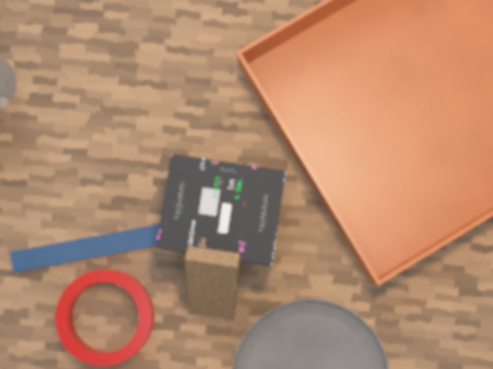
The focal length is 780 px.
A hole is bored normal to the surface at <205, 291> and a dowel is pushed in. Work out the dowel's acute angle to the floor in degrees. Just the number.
27

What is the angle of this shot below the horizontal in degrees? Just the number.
83

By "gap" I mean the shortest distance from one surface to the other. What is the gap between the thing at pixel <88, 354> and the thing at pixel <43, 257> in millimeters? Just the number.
15

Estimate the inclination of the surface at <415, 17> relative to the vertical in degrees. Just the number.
90

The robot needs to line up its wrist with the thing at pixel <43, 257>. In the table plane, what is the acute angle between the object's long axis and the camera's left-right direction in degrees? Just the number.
10

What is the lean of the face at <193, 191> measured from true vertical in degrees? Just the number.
90

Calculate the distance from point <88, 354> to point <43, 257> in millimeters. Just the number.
117

